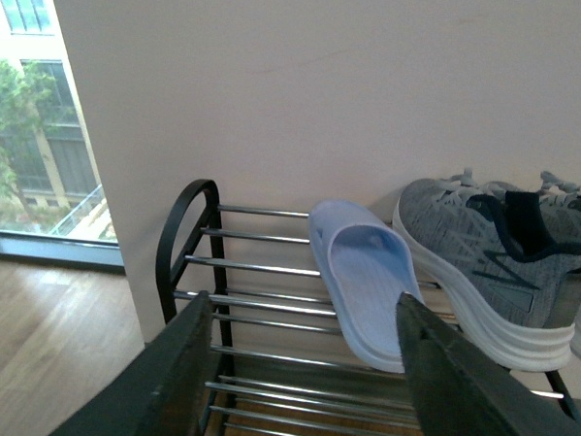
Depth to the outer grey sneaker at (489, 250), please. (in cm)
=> 34 centimetres
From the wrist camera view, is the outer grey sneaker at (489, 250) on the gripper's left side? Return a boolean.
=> false
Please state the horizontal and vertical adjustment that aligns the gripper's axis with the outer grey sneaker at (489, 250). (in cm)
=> 18 centimetres right; 12 centimetres down
